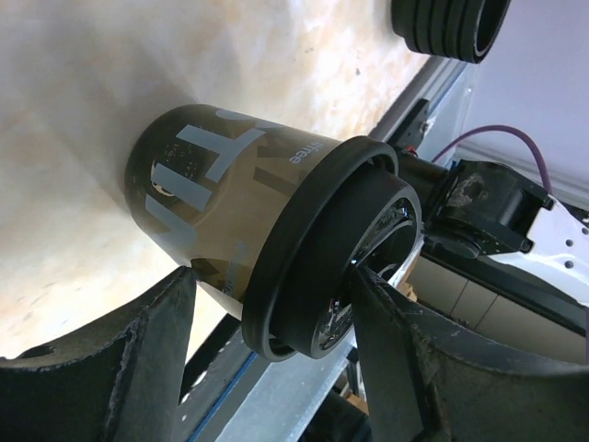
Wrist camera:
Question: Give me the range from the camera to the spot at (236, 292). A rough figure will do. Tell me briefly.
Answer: The camera is 12 cm from the spot at (236, 292).

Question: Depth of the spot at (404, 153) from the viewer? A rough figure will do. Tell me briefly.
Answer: Roughly 44 cm from the viewpoint.

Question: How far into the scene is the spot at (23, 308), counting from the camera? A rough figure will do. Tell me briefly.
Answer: It's roughly 16 cm from the lens.

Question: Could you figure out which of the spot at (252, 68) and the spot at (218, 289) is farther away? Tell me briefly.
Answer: The farther one is the spot at (252, 68).

